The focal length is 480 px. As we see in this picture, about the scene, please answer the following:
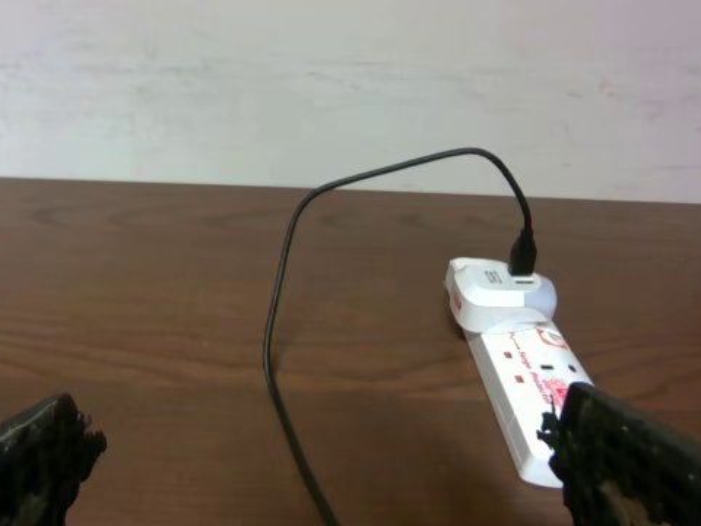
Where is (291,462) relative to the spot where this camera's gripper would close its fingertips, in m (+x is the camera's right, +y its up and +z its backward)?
(-0.026, -0.081, -0.177)

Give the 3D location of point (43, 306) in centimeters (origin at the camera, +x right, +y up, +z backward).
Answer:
(-25.9, -3.6, -37.7)

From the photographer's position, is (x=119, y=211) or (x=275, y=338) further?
(x=119, y=211)

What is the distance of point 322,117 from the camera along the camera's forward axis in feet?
1.90

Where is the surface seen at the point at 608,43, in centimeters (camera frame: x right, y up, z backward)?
(29.0, 24.9, -55.8)

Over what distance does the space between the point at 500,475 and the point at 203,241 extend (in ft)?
1.13

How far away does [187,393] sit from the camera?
0.31m

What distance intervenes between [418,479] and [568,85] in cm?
50.3

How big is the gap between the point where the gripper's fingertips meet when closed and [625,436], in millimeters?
55

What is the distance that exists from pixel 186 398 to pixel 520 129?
0.51m

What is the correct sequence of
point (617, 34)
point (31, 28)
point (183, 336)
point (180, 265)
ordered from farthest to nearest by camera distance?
point (617, 34) → point (31, 28) → point (180, 265) → point (183, 336)

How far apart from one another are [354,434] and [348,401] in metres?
0.03

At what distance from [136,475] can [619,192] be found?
65.6 cm

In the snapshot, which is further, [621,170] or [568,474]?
[621,170]

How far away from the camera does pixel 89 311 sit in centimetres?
37.3

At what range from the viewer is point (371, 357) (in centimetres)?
35.2

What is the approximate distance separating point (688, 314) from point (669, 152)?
0.29 metres

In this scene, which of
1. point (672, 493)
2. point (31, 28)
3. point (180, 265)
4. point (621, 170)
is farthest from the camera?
point (621, 170)

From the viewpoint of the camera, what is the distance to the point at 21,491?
67mm

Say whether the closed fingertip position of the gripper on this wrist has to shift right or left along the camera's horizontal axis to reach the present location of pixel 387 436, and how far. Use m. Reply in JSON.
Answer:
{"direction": "right", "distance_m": 0.031}

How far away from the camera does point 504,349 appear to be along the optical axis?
1.103ft

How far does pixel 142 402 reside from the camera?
30.0cm

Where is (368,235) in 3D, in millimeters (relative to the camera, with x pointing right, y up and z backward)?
(18, 29, -510)

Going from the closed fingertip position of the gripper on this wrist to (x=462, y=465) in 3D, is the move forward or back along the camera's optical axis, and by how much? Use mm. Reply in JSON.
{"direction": "forward", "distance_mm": 185}

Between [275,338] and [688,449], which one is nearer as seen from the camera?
[688,449]

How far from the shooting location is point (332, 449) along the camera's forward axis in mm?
282

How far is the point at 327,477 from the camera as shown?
0.27 m
